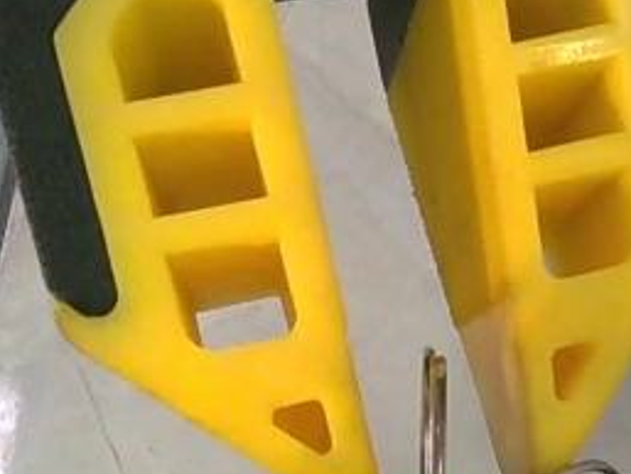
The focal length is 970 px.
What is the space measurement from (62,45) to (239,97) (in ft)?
0.053

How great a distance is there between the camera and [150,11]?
0.090m

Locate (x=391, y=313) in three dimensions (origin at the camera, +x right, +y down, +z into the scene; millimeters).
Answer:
(23, 22, 285)

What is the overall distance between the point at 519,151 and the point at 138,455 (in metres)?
0.192

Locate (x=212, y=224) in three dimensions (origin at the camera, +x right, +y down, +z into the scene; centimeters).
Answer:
(-0.9, -0.1, 9.1)

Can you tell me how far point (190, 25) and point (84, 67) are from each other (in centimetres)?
1.1

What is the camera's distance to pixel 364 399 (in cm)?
27.1

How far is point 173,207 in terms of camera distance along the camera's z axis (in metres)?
0.098

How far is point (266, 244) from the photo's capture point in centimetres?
9.2

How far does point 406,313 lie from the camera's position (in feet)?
0.935

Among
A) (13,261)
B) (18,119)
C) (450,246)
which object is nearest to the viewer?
(18,119)

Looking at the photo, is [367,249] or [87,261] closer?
[87,261]

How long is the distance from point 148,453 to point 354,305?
7.0 centimetres

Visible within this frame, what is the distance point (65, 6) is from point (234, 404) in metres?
0.040

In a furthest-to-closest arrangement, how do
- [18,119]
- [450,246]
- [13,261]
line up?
[13,261], [450,246], [18,119]

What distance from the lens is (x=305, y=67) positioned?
1.103ft

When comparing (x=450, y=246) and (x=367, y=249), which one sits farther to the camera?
(x=367, y=249)

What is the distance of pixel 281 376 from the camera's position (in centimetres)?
9.4

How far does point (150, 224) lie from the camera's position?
0.297 ft

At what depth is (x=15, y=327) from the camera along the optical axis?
0.925 feet

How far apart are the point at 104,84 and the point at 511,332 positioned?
0.152ft

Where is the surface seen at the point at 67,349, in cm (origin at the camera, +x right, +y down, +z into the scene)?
(-6.8, 3.1, 27.9)
